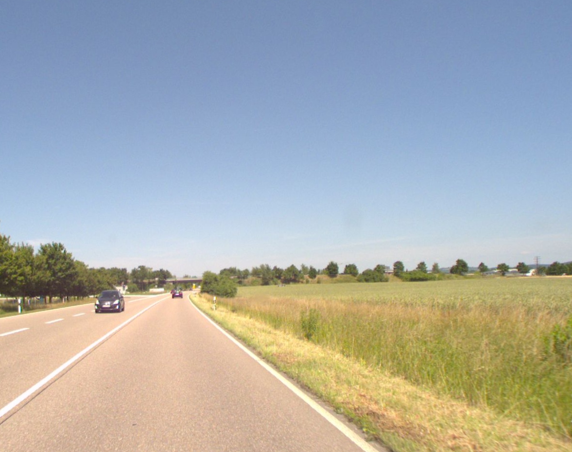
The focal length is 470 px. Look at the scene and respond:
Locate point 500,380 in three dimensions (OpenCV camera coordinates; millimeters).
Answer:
(2802, 2137, 7249)

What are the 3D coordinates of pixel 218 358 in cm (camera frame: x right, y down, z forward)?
(-148, 280, 987)

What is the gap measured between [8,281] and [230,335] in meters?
27.1

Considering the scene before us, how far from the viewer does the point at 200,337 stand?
14.2 m

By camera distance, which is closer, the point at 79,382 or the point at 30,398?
the point at 30,398

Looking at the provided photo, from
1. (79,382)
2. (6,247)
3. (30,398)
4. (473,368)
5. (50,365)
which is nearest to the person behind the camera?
(30,398)

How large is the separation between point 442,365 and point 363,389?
3.07m

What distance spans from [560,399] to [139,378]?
5665 millimetres

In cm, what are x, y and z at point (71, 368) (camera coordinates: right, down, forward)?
(-406, 264, 805)

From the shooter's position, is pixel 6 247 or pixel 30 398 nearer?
pixel 30 398

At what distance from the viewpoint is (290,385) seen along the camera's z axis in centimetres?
736

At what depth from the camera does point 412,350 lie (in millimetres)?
9883

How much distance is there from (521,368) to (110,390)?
567 cm

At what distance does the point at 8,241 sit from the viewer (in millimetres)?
34806

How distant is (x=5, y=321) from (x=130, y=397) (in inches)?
732

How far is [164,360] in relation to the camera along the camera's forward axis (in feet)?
30.9

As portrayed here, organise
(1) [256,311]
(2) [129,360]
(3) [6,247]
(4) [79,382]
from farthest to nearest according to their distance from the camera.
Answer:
(3) [6,247] > (1) [256,311] > (2) [129,360] > (4) [79,382]

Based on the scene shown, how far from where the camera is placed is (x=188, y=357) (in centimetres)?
991

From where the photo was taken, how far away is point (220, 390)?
6.78m

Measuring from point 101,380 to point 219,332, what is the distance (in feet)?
29.4

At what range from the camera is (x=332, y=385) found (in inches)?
274

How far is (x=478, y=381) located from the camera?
746cm

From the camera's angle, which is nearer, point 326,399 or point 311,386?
point 326,399
